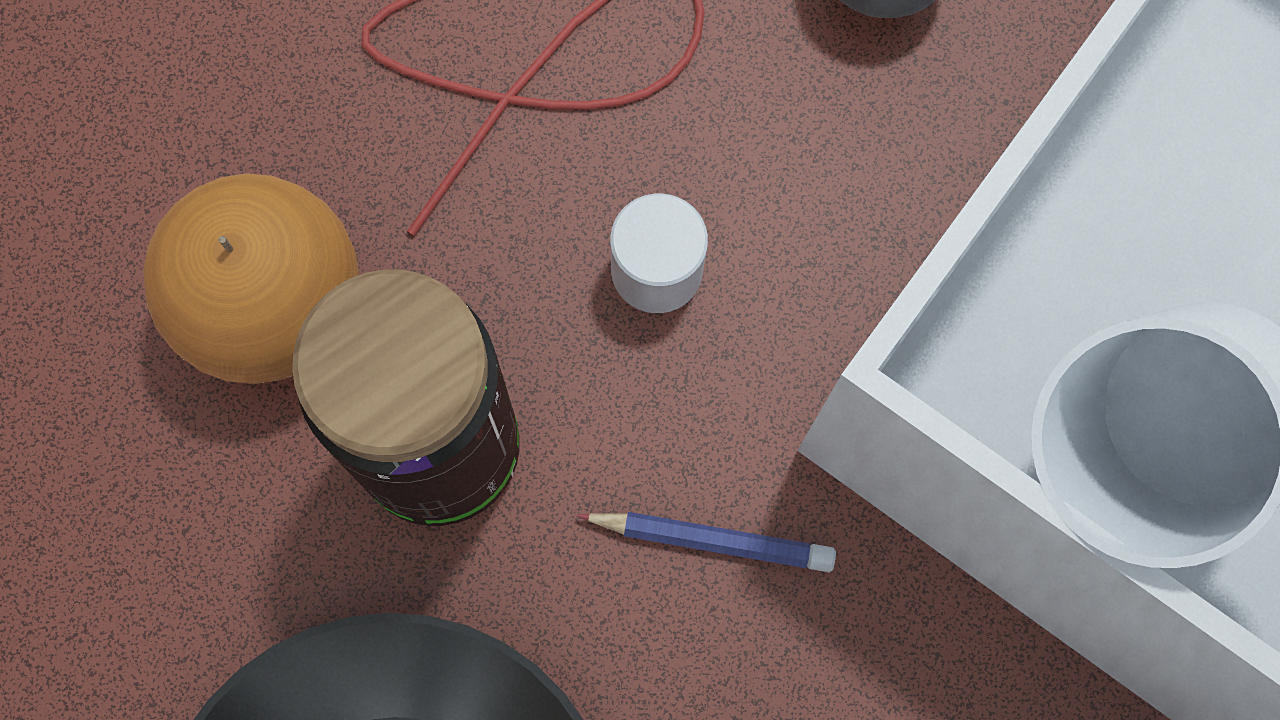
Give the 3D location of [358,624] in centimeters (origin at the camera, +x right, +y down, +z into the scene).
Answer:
(-9.8, 9.2, 54.2)

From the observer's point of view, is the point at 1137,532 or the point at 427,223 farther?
the point at 427,223

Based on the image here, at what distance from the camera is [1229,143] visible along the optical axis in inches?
24.11

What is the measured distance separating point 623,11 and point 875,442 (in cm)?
22.1

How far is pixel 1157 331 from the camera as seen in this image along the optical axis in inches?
20.80

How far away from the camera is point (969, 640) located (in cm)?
56.7

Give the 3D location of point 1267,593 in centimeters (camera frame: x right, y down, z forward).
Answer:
(22.8, 8.5, 56.9)

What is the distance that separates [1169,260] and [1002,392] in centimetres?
8.5

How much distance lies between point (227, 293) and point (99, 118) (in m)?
0.134

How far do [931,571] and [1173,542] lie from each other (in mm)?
122

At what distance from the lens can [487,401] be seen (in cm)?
46.9

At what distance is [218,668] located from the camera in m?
0.561

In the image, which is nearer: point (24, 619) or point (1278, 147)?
point (24, 619)

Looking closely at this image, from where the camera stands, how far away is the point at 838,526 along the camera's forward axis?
57.6 cm

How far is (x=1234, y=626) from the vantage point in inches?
17.72

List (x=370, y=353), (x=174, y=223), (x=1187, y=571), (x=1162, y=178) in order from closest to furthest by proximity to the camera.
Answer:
(x=370, y=353) → (x=174, y=223) → (x=1187, y=571) → (x=1162, y=178)

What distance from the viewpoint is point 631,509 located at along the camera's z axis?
57.7cm
